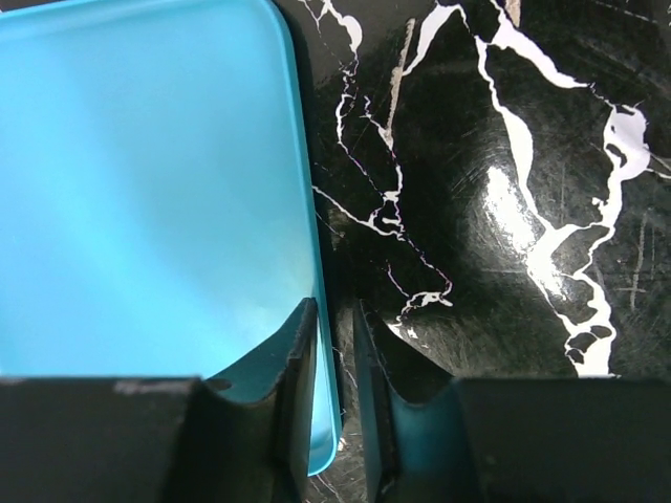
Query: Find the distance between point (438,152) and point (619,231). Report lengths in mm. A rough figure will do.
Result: 60 millimetres.
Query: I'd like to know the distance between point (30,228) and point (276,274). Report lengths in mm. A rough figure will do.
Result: 109 millimetres.
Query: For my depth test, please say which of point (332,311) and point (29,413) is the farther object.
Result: Point (332,311).
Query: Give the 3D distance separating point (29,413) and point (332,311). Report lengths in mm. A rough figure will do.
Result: 124 millimetres.
